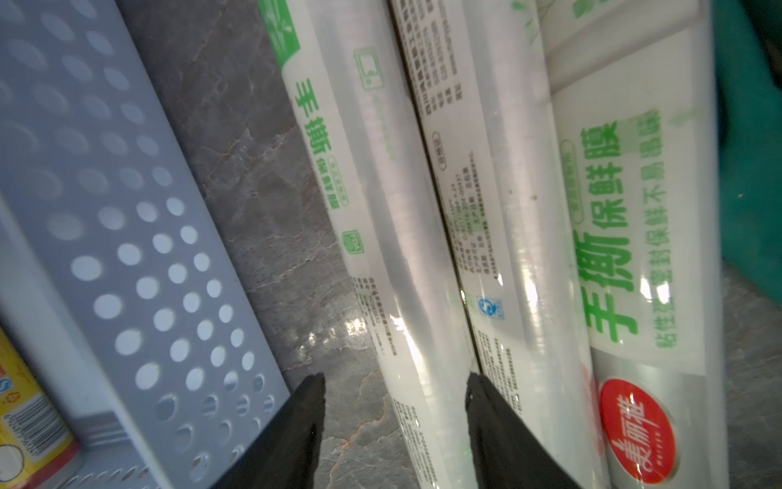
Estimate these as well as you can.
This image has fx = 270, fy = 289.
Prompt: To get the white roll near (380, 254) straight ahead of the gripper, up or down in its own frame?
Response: up

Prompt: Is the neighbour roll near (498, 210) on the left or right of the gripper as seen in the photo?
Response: right

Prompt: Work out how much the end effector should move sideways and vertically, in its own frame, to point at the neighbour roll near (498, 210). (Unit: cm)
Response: right by 3.7 cm, then up by 5.3 cm

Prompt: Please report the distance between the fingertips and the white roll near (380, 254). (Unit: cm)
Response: 4.6 cm

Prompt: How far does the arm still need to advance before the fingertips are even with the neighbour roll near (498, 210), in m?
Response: 0.028 m

